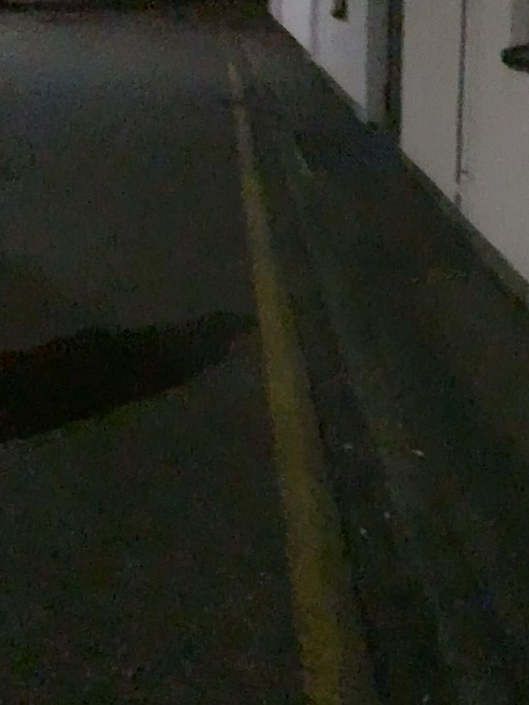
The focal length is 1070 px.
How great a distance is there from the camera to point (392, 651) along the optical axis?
7.33 feet

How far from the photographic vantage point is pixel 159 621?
2.33 meters

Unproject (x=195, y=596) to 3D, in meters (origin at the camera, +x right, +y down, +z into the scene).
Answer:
(-0.15, 0.53, 2.43)

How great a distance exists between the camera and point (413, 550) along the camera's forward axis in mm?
2568

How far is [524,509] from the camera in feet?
8.79

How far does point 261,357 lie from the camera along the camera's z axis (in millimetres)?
3777

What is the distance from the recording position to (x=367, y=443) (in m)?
3.12

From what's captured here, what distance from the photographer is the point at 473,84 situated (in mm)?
4729

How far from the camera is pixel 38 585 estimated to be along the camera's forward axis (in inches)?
97.1

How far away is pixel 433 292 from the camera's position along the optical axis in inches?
167

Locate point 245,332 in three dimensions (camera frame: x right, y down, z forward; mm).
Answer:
(-68, -75, 4013)
